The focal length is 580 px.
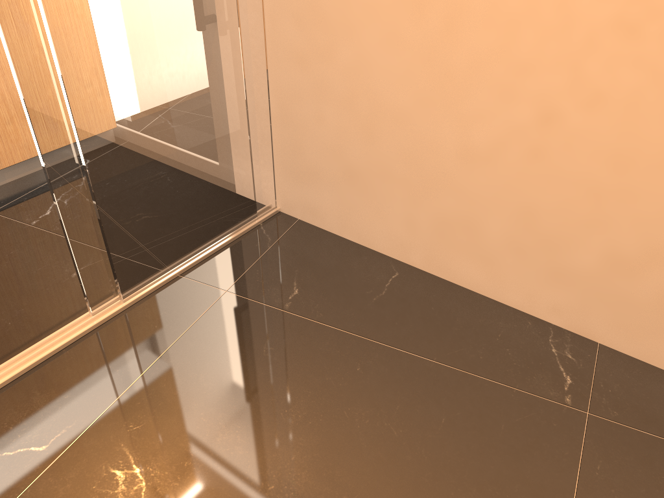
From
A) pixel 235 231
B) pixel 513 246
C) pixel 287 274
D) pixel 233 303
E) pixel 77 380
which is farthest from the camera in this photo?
pixel 235 231

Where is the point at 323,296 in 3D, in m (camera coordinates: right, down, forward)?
(-0.03, 0.18, 2.22)

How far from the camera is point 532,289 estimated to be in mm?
2072

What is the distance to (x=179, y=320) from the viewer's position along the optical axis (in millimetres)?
2103

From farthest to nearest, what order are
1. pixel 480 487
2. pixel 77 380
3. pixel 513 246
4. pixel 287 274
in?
pixel 287 274 → pixel 513 246 → pixel 77 380 → pixel 480 487

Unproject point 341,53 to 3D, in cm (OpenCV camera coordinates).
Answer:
(3, -71, 210)

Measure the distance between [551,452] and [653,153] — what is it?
35.3 inches

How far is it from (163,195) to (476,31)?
4.00 ft

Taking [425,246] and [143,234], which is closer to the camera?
[143,234]

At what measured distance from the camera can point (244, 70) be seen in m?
2.24

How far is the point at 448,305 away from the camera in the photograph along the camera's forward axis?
2175 millimetres

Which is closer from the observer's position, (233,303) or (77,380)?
(77,380)

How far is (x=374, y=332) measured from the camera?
6.74 feet

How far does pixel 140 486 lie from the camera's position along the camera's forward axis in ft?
5.12

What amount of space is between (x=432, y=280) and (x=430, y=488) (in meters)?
0.92

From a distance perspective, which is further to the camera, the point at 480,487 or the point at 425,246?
the point at 425,246

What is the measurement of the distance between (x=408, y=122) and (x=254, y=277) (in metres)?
0.85

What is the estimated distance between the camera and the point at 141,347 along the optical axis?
78.3 inches

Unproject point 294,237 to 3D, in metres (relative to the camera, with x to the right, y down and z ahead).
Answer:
(-0.17, -0.05, 2.55)

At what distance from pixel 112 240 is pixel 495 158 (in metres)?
1.35

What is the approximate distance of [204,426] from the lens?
1719 mm

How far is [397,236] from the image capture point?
235 cm

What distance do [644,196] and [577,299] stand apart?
0.45 m
